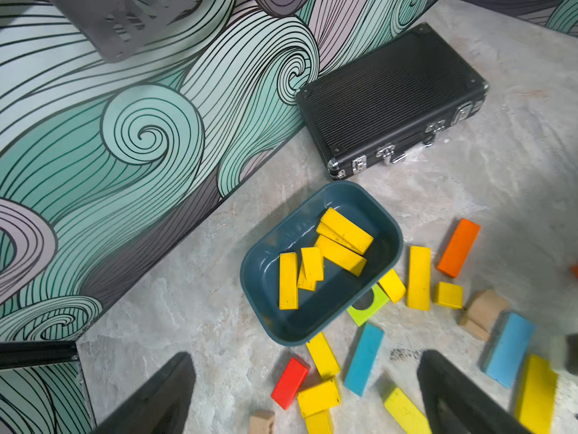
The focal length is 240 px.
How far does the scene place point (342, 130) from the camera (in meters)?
0.44

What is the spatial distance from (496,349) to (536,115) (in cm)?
38.0

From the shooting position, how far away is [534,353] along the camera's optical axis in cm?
29.6

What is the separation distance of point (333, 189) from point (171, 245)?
1.241 feet

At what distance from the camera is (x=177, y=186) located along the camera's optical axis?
48.5 cm

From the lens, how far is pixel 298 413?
35.6 cm

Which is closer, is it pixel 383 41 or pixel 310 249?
pixel 310 249

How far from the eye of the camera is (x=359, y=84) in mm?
467

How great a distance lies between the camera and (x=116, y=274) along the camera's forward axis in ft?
1.71

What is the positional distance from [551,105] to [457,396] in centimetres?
57.1

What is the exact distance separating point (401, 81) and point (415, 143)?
0.11 meters

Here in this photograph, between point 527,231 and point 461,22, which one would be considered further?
point 461,22

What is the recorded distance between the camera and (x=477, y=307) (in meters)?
0.32

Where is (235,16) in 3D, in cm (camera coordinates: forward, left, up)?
(37.3, 7.8, 28.0)

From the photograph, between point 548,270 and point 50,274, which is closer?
point 548,270

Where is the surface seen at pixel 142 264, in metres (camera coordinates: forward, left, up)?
(0.542, 0.310, -0.096)

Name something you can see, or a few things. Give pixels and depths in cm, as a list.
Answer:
- black case (391,101): 43.0 cm
- teal bin (260,270): 43.5 cm

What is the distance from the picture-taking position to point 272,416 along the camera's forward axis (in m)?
0.35
